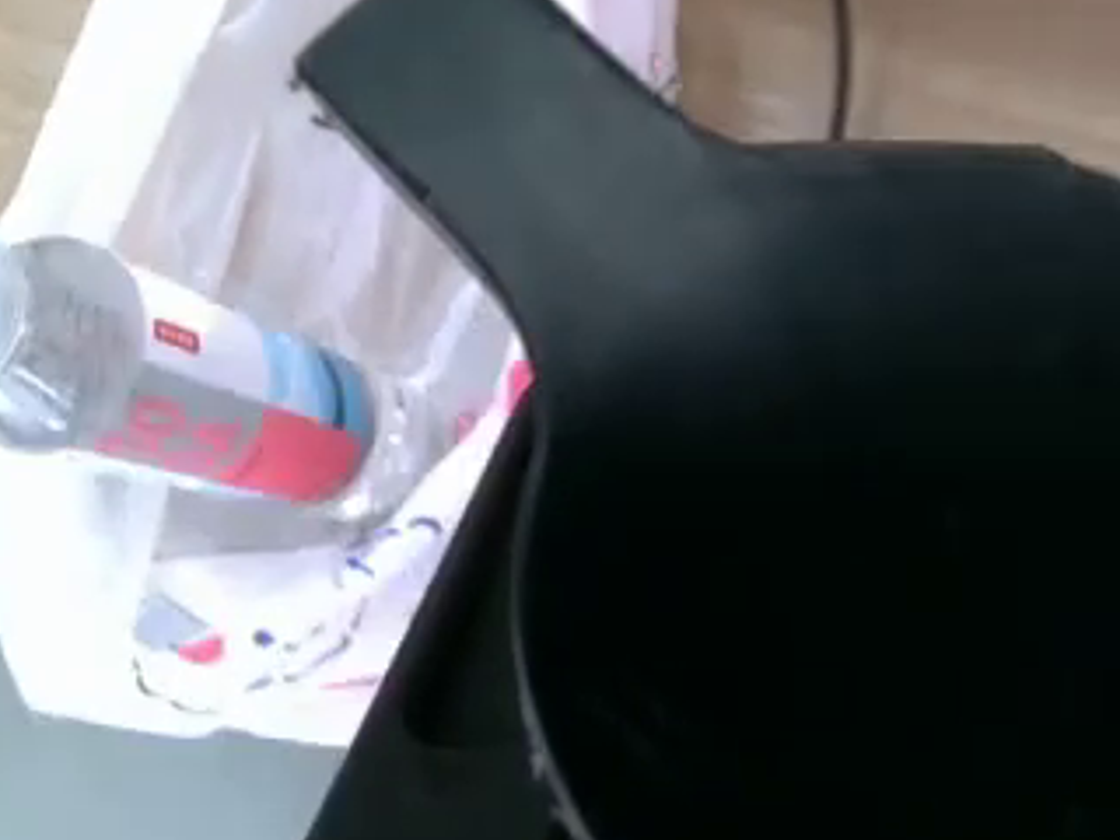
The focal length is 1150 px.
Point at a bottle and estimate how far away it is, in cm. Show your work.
Location: (89, 358)
Edges: (111, 467), (154, 276)
Size in pixels = √((154 - 111)² + (467 - 276)²) = 196 px
True size ≈ 5.1 cm
Distance = focal length × true size / size in pixels = 1150 × 5.1 / 196 = 29.9 cm
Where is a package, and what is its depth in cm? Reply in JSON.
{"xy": [229, 148], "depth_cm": 44.9}
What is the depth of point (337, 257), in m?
0.438
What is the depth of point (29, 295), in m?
0.267
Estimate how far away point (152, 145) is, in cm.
43.6
